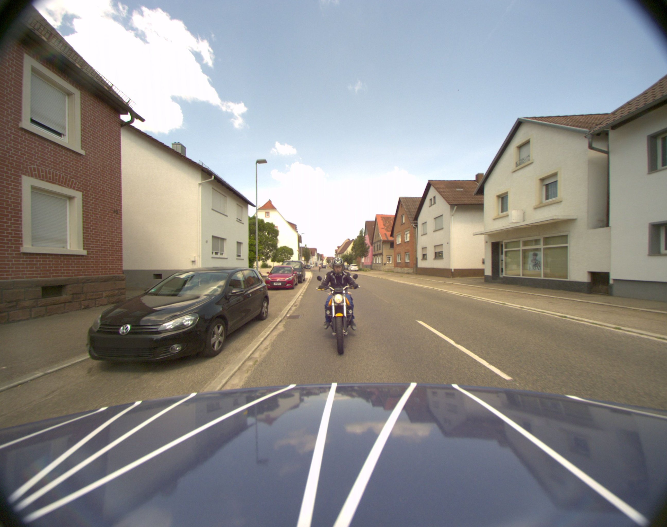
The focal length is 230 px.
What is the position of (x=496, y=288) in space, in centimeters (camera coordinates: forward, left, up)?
(1286, -887, -125)

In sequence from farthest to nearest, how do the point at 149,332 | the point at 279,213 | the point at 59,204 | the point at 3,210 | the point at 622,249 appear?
the point at 279,213 → the point at 622,249 → the point at 59,204 → the point at 3,210 → the point at 149,332

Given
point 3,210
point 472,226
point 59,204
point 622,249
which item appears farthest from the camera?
point 472,226

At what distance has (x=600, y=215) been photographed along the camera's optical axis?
9.27m

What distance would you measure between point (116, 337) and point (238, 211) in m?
17.5

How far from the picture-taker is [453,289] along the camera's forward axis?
1374 cm

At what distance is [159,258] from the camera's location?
13.2m

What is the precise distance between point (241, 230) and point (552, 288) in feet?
65.7

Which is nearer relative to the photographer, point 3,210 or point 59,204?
point 3,210

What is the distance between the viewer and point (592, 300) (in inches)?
342

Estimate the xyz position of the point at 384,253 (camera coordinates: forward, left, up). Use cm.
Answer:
(4483, -946, 250)

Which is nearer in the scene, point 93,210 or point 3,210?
point 3,210

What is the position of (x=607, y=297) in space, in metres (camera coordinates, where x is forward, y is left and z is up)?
(8.70, -10.15, -1.17)

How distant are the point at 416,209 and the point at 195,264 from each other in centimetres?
2645

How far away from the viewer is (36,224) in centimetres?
603

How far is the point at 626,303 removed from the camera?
799 centimetres

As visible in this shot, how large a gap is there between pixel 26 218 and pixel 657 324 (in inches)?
614

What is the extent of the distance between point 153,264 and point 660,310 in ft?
68.1

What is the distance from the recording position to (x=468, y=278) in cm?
1996

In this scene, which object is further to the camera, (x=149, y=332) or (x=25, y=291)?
(x=25, y=291)

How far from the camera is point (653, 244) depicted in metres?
7.44

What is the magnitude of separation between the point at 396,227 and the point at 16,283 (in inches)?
1361

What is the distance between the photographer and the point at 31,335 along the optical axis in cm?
506
